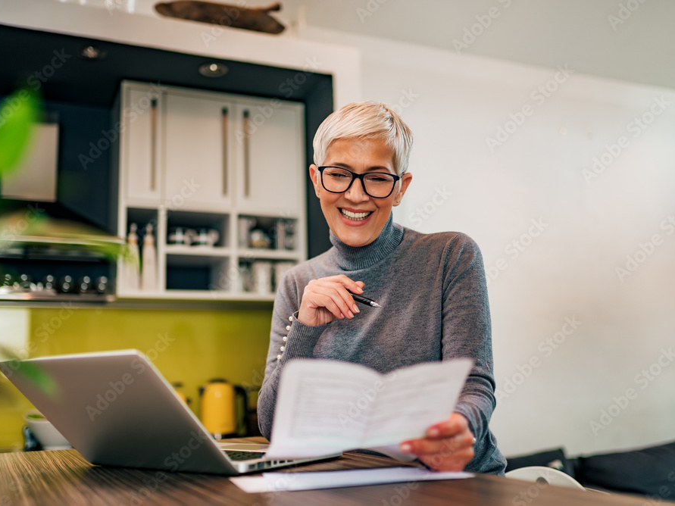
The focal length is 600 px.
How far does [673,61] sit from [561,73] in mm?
651

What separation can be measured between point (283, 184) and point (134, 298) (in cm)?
88

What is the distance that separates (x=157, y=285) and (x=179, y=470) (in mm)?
1960

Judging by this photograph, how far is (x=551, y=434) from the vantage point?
3.53m

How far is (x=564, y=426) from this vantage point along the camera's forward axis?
358 centimetres

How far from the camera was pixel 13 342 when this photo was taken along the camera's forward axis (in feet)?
8.80

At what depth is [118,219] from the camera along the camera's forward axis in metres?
2.63

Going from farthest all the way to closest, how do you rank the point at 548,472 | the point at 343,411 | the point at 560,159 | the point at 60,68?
the point at 560,159 → the point at 60,68 → the point at 548,472 → the point at 343,411

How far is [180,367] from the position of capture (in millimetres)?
2981

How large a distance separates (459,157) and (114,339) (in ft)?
6.92

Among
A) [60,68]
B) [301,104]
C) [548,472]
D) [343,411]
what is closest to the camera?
[343,411]

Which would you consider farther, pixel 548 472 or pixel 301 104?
pixel 301 104

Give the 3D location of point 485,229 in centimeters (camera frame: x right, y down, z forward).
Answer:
(85, -14, 349)

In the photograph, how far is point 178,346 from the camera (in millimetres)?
2990

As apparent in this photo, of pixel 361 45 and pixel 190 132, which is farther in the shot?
pixel 361 45

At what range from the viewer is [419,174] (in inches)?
131

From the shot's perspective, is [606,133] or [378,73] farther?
[606,133]

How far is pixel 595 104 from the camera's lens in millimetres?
4000

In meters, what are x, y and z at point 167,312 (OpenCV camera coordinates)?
(-0.85, 0.30, 2.99)

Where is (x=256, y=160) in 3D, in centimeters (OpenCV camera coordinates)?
(-39, -45, 291)

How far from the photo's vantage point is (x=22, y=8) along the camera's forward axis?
222 cm

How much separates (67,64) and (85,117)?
484 millimetres

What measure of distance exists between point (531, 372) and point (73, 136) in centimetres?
280
